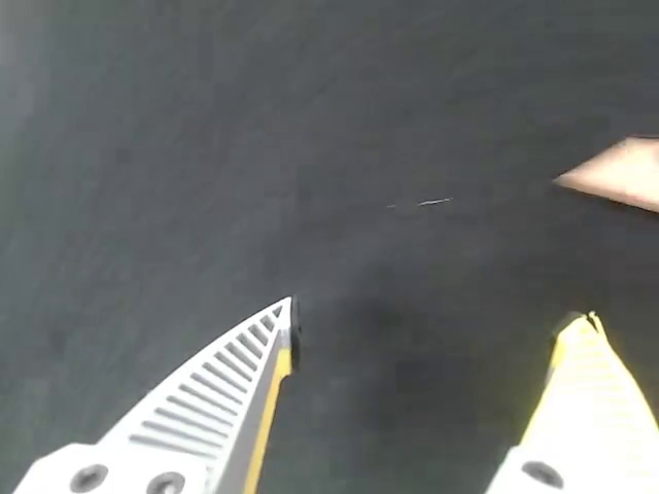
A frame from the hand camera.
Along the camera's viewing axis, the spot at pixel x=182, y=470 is 7.1 centimetres out.
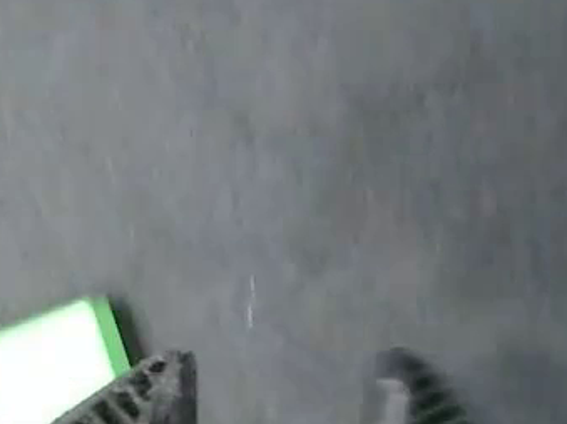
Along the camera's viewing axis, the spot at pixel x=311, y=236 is 15.7 centimetres out.
